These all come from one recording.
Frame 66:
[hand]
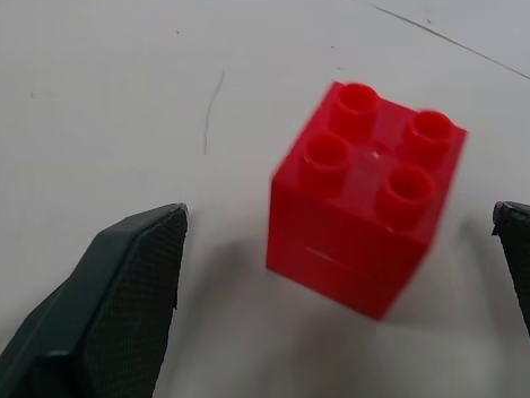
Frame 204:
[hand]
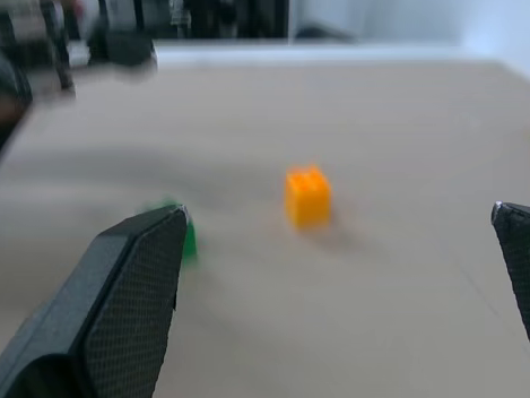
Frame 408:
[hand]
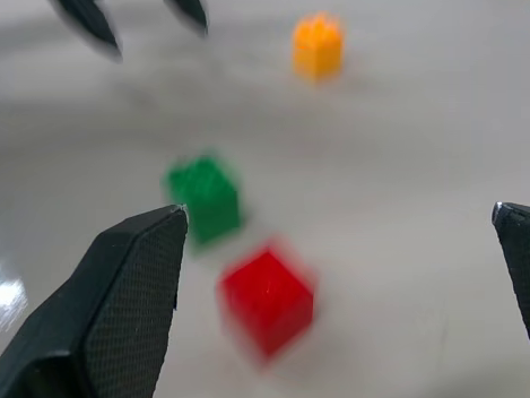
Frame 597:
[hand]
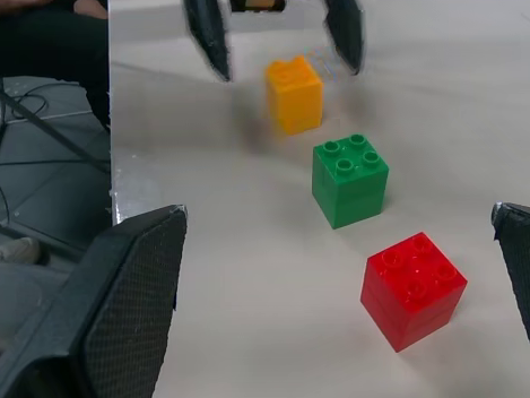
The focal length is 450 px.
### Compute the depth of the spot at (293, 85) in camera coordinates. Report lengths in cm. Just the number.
26.4

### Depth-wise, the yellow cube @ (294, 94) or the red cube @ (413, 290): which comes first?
red cube

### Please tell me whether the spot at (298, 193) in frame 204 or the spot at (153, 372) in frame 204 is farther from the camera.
spot at (298, 193) in frame 204

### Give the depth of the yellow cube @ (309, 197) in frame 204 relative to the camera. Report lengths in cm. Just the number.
34.1

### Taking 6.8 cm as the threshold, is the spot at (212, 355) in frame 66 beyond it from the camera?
yes

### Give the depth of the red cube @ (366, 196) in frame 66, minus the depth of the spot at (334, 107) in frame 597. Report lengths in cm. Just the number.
-22.8

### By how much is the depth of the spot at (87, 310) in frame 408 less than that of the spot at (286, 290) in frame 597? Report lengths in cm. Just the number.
15.4

